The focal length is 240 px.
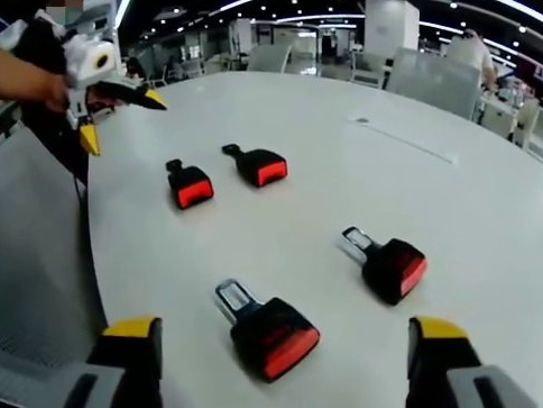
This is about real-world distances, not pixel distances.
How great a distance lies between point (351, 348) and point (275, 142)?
0.373 meters

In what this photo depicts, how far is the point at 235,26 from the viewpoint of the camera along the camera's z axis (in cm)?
495.5

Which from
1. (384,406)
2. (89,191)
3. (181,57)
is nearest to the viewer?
(384,406)

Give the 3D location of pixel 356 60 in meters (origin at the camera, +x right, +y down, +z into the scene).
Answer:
(1.207, -2.100, 2.826)

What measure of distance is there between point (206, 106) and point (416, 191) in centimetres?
68.0

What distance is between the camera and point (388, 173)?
1.112 ft

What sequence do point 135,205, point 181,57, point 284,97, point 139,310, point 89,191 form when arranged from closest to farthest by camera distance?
point 139,310, point 135,205, point 89,191, point 284,97, point 181,57

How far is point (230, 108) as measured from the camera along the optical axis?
672 millimetres

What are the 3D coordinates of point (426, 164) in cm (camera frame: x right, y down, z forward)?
(28.6, -7.6, 36.6)

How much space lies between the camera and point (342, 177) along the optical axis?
0.329 meters

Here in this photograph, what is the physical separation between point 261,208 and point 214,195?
71 mm

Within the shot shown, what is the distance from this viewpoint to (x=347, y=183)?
31.7cm

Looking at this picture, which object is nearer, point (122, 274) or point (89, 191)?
point (122, 274)

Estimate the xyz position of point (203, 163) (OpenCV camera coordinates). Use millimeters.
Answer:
(-113, -68, 383)

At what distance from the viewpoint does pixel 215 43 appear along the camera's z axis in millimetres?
5404

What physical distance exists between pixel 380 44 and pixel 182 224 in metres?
5.411

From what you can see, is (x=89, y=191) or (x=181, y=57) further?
(x=181, y=57)

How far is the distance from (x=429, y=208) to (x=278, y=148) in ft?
0.872

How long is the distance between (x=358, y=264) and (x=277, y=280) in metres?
0.077

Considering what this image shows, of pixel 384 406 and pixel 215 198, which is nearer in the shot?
pixel 384 406

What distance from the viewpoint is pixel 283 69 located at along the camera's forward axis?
141.1 centimetres

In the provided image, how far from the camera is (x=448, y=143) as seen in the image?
1.523 ft

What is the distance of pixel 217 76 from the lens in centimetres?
143.1
